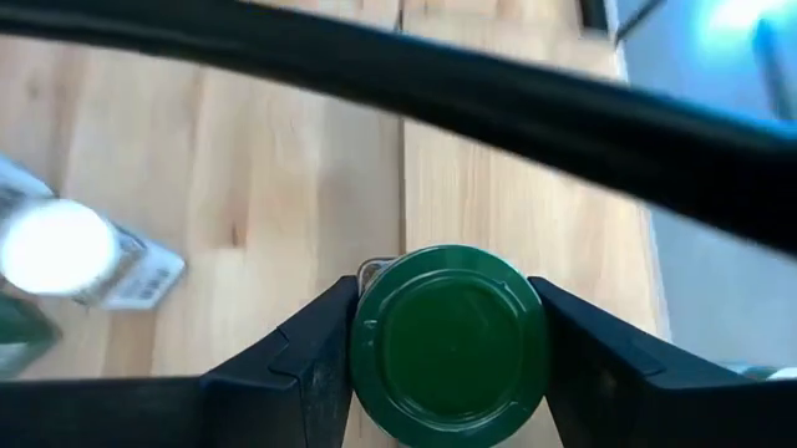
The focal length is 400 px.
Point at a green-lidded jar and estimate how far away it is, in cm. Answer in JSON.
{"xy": [450, 344], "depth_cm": 8.3}
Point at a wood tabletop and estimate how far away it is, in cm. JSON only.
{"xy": [250, 162], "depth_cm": 32.4}
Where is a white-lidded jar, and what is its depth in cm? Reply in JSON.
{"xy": [56, 249], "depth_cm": 18.7}
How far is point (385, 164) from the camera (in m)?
0.344
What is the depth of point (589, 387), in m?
0.072
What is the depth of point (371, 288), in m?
0.085
